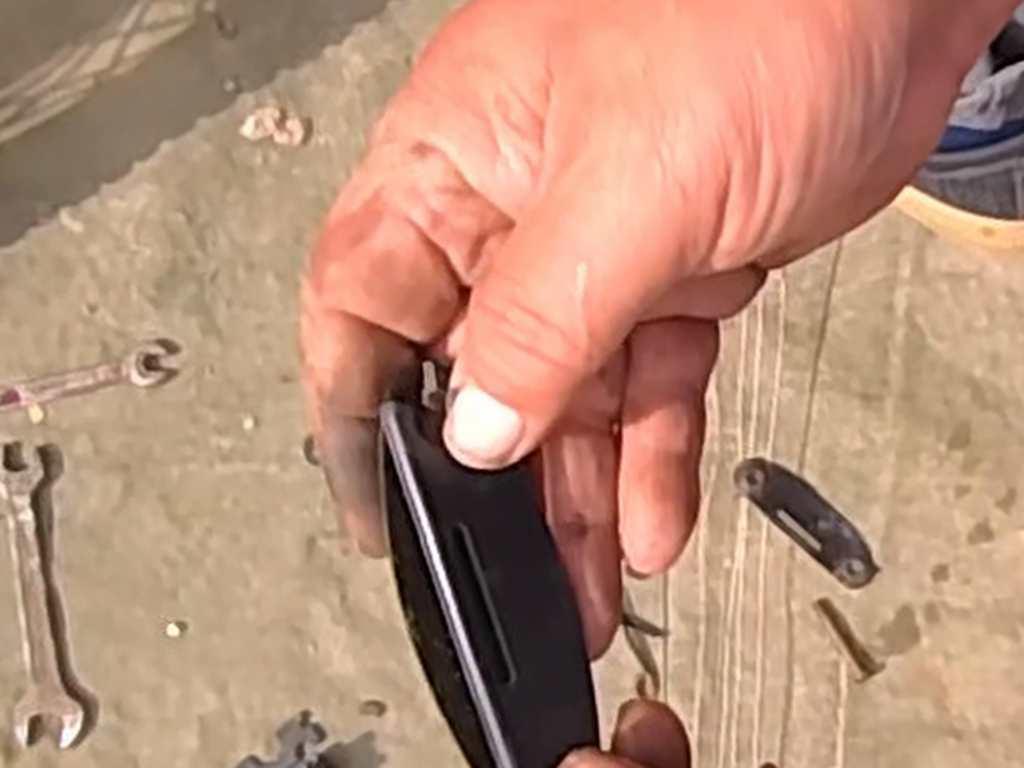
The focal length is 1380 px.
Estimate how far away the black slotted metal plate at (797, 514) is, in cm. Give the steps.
Opposite edges: (741, 461), (875, 578)
Actual size ~ 9.1 cm
Size in pixels = sqrt((875 - 741)**2 + (578 - 461)**2) = 178 px
Distance = focal length * actual size / size in pixels = 1380 * 9.1 / 178 = 70.6 cm
